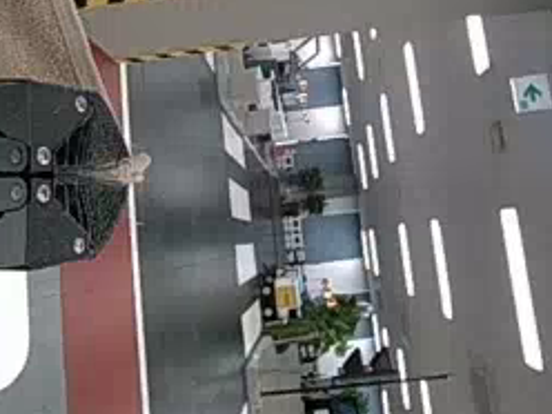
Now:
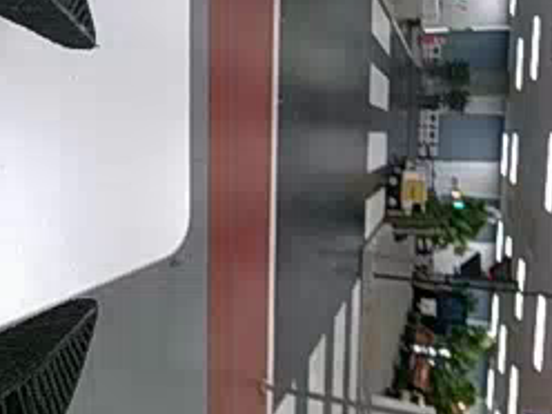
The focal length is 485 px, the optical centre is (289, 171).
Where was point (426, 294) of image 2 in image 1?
[317, 405]
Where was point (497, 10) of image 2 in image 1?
[335, 121]
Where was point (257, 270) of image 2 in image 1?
[128, 413]
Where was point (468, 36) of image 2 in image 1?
[315, 146]
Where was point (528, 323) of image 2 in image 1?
[417, 412]
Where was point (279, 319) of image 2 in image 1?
out of view
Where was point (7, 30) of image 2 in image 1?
out of view
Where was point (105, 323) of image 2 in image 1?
out of view
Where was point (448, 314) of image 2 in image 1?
out of view
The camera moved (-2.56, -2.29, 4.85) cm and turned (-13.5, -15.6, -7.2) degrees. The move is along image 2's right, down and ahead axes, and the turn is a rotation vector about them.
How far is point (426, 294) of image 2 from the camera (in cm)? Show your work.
Same point in image 1: (317, 405)
Lens distortion: small
Without the rotation = (317, 405) rotated by (13.5, 15.6, 7.2) degrees = (425, 293)
Disparity in x = 425 - 426 = -1 px, too small to triangulate
Depth ≈ 1379.2 cm
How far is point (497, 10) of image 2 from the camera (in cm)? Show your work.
Same point in image 1: (335, 121)
Lens distortion: small
Without the rotation = (335, 121) rotated by (13.5, 15.6, 7.2) degrees = (497, 8)
Disparity in y = 8 - 10 = -2 px, too small to triangulate
Depth ≈ 1347.5 cm
